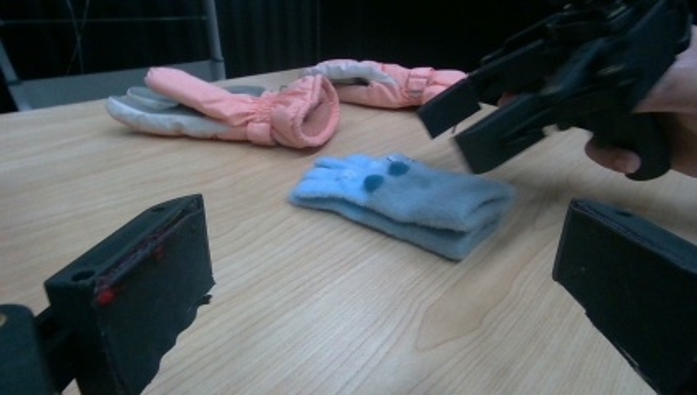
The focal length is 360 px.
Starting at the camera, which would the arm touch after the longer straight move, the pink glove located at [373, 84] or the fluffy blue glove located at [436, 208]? the pink glove
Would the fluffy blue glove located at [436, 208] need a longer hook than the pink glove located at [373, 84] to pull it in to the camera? no
